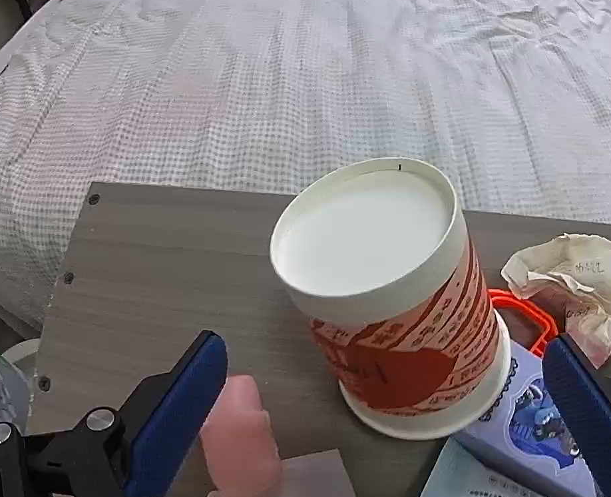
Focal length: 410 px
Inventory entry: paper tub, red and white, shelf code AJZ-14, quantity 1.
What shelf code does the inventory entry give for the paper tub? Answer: The shelf code given for the paper tub is AJZ-14.
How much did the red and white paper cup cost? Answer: Can't tell from the photo.
Pick the nearer of the grey wooden table at 173,257 and the bed at 319,43. Answer: grey wooden table
How far is the small blue box at 532,437 from where the picture was taken? I need it in centimetres. No need to be exact. Leave out the unit. Answer: 13
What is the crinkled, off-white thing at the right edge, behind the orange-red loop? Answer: A crumpled piece of paper
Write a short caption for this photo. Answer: An upside-down paper tub sits among small items on a grey wooden surface beside a checked cloth.
